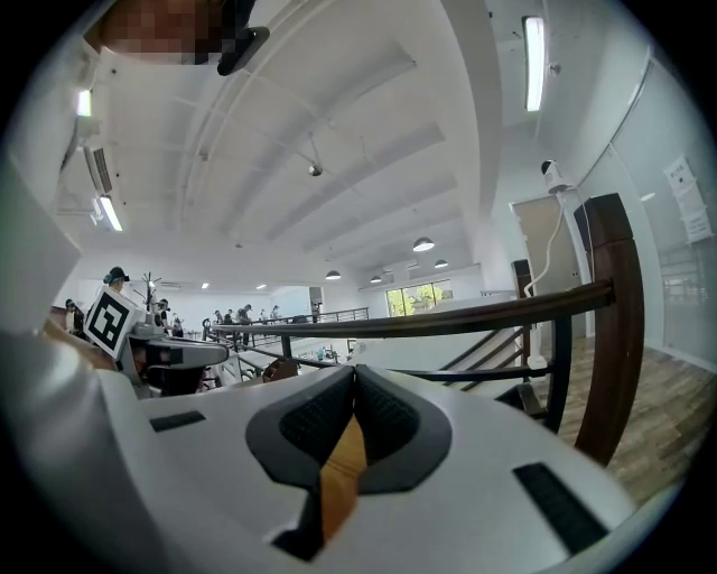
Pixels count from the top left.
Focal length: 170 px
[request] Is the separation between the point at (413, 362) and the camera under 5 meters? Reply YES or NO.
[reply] YES
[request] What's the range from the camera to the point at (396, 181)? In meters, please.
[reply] 3.306 meters
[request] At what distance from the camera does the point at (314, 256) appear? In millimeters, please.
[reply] 6164 millimeters
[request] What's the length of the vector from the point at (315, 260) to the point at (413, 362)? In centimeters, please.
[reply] 512.1 centimeters
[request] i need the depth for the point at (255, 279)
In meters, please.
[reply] 5.260 meters
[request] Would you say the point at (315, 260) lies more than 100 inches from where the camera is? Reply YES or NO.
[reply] YES
